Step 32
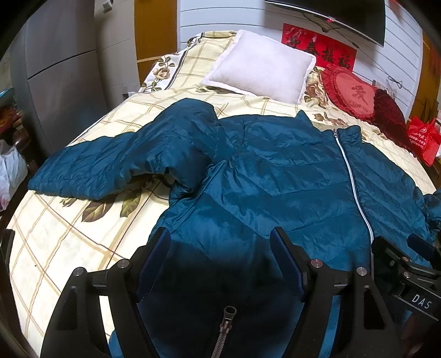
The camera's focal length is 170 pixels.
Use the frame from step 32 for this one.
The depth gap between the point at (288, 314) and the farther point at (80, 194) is 93 millimeters.
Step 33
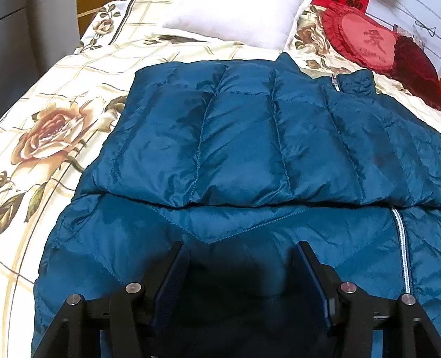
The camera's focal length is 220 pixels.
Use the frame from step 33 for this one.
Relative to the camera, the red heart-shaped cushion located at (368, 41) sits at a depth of 631 millimeters.
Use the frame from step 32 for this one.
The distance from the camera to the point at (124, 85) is 1062 millimeters.
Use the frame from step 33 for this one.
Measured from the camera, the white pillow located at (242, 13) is 478 millimeters away.
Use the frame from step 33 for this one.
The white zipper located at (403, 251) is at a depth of 120 millimeters.
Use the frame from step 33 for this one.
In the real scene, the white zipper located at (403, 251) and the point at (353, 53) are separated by 917 millimeters, point to point.
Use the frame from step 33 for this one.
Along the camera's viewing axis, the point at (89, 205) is 132 millimeters out.
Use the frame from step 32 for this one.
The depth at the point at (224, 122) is 321 millimeters.
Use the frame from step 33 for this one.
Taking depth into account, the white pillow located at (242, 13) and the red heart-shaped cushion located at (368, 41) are 609 millimeters apart.
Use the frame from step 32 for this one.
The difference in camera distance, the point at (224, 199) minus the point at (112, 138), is -95 millimeters.
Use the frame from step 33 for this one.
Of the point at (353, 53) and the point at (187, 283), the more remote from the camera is the point at (353, 53).
